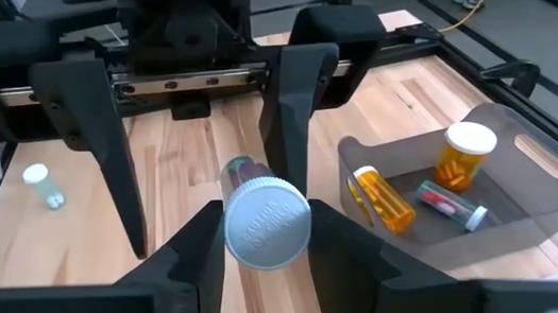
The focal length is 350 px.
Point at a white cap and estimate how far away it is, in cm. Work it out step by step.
Position in the image: (268, 215)
Edges: (267, 177), (267, 268)
Size in pixels = 268 - 177 = 91 px
Actual size ≈ 2.7 cm
Depth = focal length × actual size / size in pixels = 350 × 2.7 / 91 = 10.4 cm
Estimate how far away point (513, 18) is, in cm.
233.4
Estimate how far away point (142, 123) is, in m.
0.56
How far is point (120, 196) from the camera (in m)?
0.14
